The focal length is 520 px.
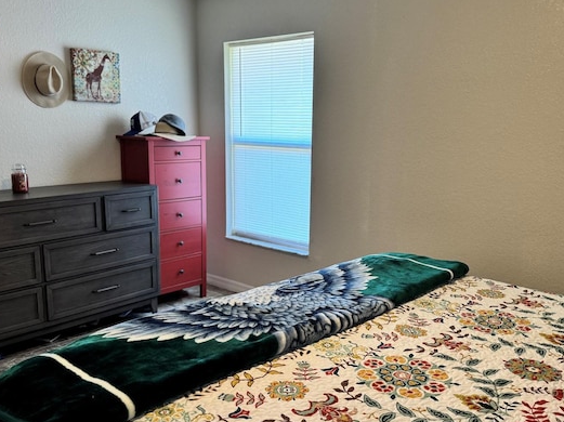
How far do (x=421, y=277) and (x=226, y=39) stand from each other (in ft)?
8.04

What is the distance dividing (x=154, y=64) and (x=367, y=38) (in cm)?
160

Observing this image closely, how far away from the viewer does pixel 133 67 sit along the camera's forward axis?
143 inches

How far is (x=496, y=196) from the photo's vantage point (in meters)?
2.54

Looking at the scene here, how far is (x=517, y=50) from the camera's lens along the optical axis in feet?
7.86

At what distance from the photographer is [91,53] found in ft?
11.0

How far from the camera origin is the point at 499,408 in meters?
1.19

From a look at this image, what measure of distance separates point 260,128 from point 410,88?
1.25 m

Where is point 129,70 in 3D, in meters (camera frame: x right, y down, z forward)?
(-1.05, -0.96, 3.61)

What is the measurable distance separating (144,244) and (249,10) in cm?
173

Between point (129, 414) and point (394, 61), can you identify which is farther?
point (394, 61)

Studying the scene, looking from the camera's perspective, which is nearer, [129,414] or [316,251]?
[129,414]

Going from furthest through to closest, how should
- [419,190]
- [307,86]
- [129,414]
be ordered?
[307,86] → [419,190] → [129,414]

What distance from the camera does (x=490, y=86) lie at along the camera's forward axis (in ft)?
8.20

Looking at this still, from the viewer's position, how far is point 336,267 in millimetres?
2226

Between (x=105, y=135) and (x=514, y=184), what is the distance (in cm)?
257

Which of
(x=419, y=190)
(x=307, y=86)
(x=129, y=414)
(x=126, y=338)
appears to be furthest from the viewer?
(x=307, y=86)

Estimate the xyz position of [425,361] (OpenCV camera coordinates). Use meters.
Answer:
(0.40, 0.42, 1.43)

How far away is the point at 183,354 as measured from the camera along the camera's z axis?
1346 mm

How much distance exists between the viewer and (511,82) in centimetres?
243

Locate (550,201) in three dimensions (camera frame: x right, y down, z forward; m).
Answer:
(1.24, -0.04, 2.36)

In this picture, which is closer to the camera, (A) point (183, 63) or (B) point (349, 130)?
(B) point (349, 130)

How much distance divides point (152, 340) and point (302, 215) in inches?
86.4
